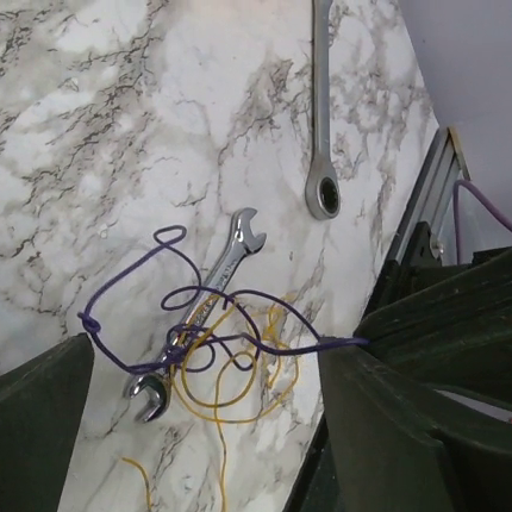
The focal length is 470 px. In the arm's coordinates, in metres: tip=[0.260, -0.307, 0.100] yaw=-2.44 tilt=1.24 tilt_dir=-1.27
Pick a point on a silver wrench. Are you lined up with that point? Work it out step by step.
Silver wrench: pixel (244, 244)
Spot straight below the gripper: (73, 358)
Offset right in the picture: about 0.108 m
Offset up in the picture: about 0.074 m
Picture right, in the arm's axes = (cos(yaw), sin(yaw)) = (cos(-2.44), sin(-2.44)) = (-0.764, -0.645)
Picture up, in the arm's axes = (-sin(yaw), cos(yaw)) = (0.645, -0.764)
Move = offset right * picture right + offset up * picture up = 0.108 * (-0.764, -0.645) + 0.074 * (0.645, -0.764) = (-0.035, -0.126) m
Target = tip + move = (0.260, -0.307) + (-0.035, -0.126) = (0.225, -0.433) m
Distance to move = sqrt((-0.035)^2 + (-0.126)^2) = 0.131 m
Lined up (within 0.02 m)? 0.131 >= 0.02, so no
